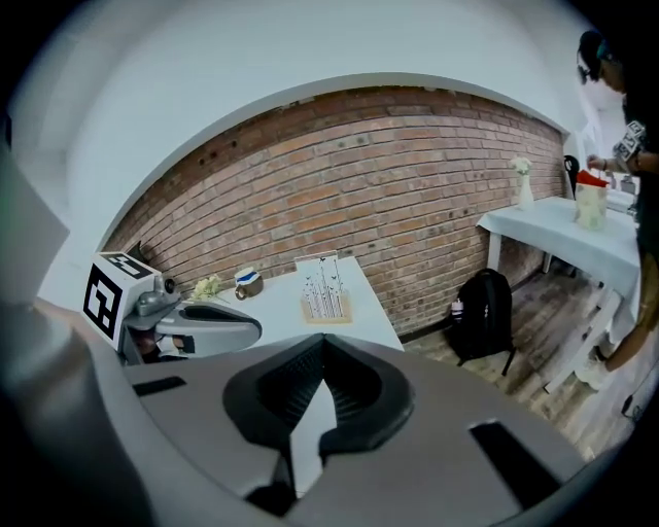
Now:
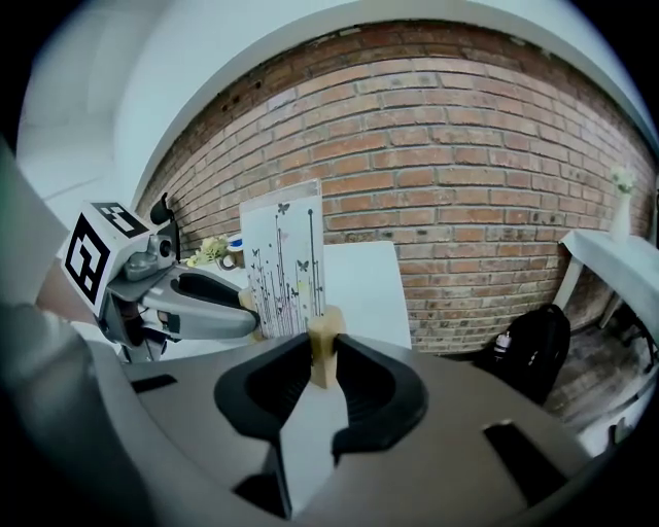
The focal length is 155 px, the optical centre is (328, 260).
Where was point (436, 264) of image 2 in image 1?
[386, 264]
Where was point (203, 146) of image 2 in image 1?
[180, 196]
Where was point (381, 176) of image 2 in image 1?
[337, 214]
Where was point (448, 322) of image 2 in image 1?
[408, 304]
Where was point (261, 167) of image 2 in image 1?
[243, 214]
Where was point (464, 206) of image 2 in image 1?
[396, 222]
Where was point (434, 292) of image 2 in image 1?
[390, 284]
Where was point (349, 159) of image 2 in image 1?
[314, 204]
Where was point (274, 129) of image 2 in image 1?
[252, 183]
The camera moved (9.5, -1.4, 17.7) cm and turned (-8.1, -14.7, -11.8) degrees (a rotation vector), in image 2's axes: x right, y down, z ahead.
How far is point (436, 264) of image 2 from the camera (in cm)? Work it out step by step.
Same point in image 1: (386, 264)
Lens distortion: too large to triangulate
Depth by eye ≈ 47.2 cm
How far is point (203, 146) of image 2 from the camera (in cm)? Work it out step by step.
Same point in image 1: (180, 196)
Lens distortion: too large to triangulate
Depth by eye ≈ 53.7 cm
